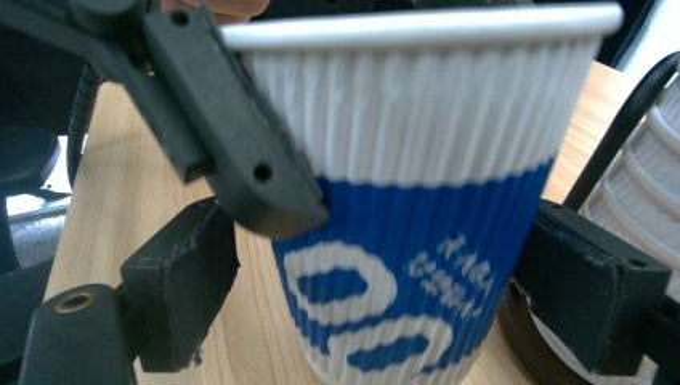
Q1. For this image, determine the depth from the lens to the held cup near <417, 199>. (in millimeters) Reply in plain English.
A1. The held cup near <417, 199> is at a depth of 56 millimeters.

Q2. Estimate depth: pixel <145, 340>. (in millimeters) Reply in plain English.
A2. Seen from the camera, pixel <145, 340> lies at a depth of 70 millimeters.

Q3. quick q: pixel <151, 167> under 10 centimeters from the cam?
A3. no

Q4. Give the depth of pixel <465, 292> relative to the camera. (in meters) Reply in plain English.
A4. Pixel <465, 292> is at a depth of 0.068 meters.

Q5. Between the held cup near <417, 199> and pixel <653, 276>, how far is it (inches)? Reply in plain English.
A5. Pixel <653, 276> and the held cup near <417, 199> are 2.2 inches apart.

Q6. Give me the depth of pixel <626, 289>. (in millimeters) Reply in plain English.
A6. Pixel <626, 289> has a depth from the camera of 70 millimeters.

